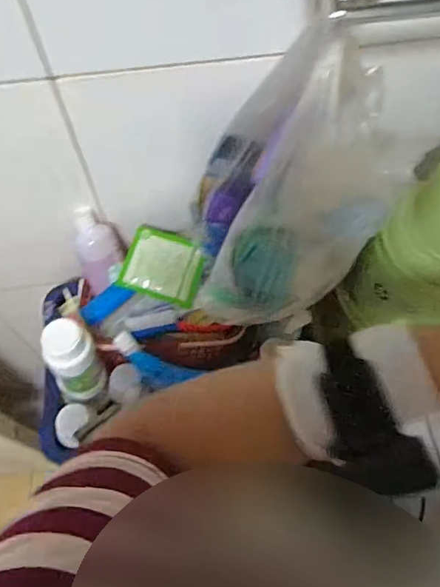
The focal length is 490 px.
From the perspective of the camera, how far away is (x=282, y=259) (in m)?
0.494

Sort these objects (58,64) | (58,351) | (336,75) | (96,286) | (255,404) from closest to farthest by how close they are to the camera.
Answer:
(255,404), (336,75), (58,64), (58,351), (96,286)

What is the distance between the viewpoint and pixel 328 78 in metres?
0.410

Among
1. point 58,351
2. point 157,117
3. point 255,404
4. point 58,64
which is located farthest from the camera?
point 157,117

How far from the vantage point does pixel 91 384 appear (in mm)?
637

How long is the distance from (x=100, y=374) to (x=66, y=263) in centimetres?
32.2

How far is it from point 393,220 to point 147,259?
0.315 m

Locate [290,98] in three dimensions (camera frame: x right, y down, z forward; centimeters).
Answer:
(6.1, -17.1, 43.0)

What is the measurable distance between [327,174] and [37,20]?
0.288 metres

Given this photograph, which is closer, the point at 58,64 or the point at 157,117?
the point at 58,64

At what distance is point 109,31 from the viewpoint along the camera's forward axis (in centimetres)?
46.8

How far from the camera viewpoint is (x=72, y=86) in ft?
1.844

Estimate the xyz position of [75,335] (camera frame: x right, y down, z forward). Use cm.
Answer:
(-16.6, 4.8, 56.1)

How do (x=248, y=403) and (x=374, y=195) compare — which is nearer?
(x=248, y=403)

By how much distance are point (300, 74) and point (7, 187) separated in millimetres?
518

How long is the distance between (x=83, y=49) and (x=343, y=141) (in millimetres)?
261

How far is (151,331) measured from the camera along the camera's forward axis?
2.045ft

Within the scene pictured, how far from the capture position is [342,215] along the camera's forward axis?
0.460 meters

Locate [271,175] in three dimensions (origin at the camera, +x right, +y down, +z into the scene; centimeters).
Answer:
(4.6, -10.9, 45.2)

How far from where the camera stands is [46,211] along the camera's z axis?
0.814 m

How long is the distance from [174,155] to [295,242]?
0.266 meters

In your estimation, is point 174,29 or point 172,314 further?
point 172,314

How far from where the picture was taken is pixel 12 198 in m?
0.766
